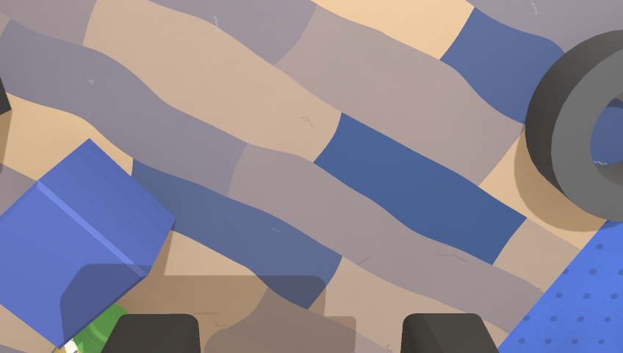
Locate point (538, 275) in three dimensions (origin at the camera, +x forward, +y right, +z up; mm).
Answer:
(189, 80, -35)

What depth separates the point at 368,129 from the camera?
16.8 centimetres

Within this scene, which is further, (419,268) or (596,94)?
(419,268)

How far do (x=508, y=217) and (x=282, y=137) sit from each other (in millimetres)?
81

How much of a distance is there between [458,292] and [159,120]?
11.9 centimetres

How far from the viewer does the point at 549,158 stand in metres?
0.155

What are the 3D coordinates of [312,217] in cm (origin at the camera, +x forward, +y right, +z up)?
(17.9, 0.0, -1.4)

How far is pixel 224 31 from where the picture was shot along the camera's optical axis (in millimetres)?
156

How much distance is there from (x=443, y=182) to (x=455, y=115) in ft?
0.075

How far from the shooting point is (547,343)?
0.201 m

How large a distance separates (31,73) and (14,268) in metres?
0.058

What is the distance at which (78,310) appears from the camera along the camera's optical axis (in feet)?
0.483

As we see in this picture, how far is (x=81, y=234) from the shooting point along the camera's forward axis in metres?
0.139

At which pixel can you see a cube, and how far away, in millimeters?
(77, 243), 140 millimeters

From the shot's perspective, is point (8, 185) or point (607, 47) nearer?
point (607, 47)

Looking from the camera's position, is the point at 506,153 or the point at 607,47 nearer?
the point at 607,47

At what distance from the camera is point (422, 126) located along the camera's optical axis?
168 mm

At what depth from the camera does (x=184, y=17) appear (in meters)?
0.155
